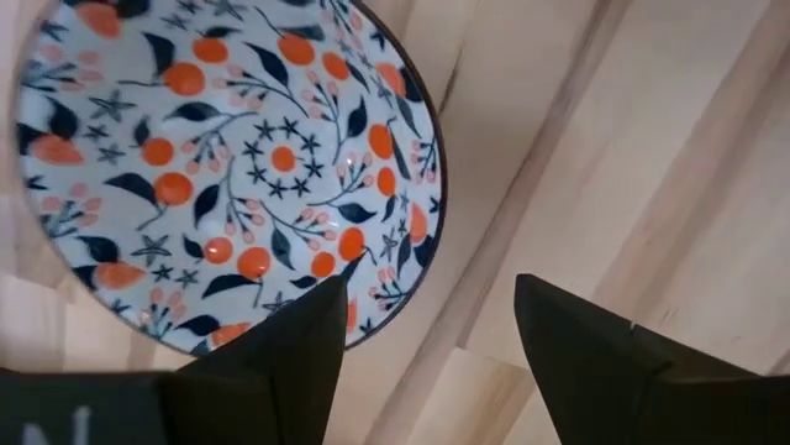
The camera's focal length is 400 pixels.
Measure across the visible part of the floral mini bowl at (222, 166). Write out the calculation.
Actual size ≈ 11.2 cm
Opposite edges: (22, 178), (446, 178)
Size in pixels = 446 − 22 = 424 px
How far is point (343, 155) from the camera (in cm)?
14.7
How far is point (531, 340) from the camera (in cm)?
9.5
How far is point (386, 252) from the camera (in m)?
0.13
